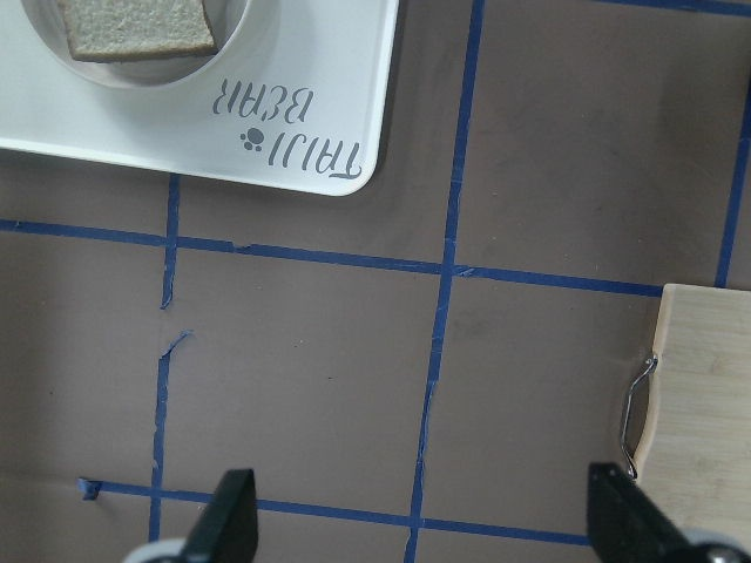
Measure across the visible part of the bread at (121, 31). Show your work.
True size ≈ 11.3 cm
Edge pixels: (66, 31), (211, 31)
Size in the image = 211 − 66 = 145 px
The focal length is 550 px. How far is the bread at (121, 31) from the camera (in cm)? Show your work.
Distance = focal length × true size ÷ size in the image = 550 × 11.3 ÷ 145 = 42.9 cm
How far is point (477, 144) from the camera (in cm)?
46.3
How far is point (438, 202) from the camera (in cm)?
47.0
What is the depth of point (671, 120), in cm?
45.5
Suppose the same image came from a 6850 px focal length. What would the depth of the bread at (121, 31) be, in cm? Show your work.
Distance = focal length × true size ÷ size in the image = 6850 × 11.3 ÷ 145 = 533.8 cm
